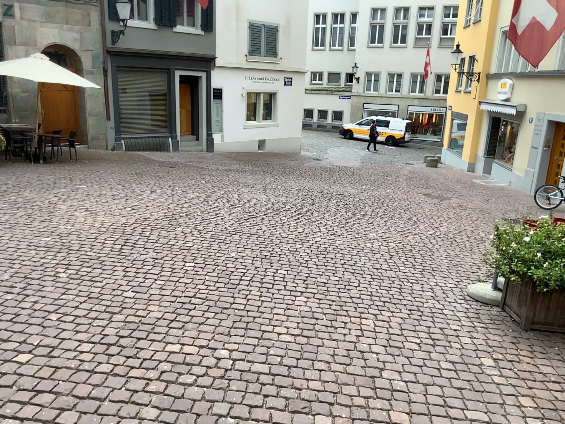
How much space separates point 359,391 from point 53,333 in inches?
76.7

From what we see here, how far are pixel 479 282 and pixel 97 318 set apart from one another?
3653mm

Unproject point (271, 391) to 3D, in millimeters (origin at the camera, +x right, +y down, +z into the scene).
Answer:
(-35, 983, 2592)

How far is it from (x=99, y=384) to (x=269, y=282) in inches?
80.3

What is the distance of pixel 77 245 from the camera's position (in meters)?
4.94

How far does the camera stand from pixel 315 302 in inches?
156

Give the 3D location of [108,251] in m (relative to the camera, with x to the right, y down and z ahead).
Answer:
(-1.73, 0.40, 4.79)

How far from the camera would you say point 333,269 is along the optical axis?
490 centimetres

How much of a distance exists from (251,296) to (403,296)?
4.66 ft

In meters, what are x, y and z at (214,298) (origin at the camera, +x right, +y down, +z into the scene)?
(-0.52, 0.70, 3.85)

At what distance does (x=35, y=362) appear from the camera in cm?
266

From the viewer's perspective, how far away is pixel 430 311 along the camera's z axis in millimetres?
3996

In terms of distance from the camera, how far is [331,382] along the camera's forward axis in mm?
2734

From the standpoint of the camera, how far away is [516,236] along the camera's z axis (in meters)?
3.97

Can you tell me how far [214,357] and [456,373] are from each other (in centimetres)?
153

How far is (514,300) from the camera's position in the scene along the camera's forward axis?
4.06m

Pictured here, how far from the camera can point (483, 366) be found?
3094mm
